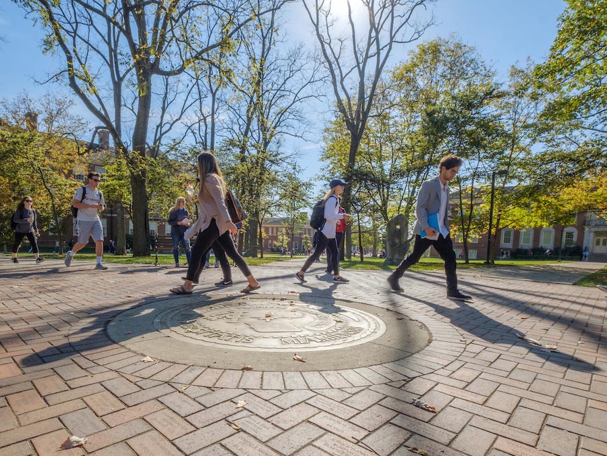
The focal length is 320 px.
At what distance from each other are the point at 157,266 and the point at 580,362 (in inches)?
372

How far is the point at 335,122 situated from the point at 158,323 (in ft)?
75.3

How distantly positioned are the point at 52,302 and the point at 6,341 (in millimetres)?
1654

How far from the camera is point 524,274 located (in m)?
11.4

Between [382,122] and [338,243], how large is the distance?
1537cm

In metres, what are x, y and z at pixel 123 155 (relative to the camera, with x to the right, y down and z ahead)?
(-7.85, -3.17, 13.65)

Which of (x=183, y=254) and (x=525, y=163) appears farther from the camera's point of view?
(x=183, y=254)

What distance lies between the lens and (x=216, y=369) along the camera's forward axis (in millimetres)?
2243

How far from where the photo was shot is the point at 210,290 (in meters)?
5.43

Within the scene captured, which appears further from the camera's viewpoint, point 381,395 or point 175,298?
point 175,298

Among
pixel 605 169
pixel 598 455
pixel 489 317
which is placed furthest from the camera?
pixel 605 169

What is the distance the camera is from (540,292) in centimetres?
686

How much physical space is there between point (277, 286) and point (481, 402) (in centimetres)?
442

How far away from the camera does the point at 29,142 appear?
56.9 ft

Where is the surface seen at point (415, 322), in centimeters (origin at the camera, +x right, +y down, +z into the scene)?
(128, 110, 378)

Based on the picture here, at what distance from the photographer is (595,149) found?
1188 centimetres

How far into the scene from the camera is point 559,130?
14.9 metres

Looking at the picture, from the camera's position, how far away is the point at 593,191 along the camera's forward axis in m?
18.5

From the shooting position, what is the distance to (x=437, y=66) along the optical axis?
2101 cm

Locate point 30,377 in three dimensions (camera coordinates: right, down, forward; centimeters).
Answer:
(-177, 96, 200)

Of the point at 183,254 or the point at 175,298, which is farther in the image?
the point at 183,254

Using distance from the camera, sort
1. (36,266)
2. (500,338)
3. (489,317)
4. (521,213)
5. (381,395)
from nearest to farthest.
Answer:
1. (381,395)
2. (500,338)
3. (489,317)
4. (36,266)
5. (521,213)

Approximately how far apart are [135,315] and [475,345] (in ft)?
11.7
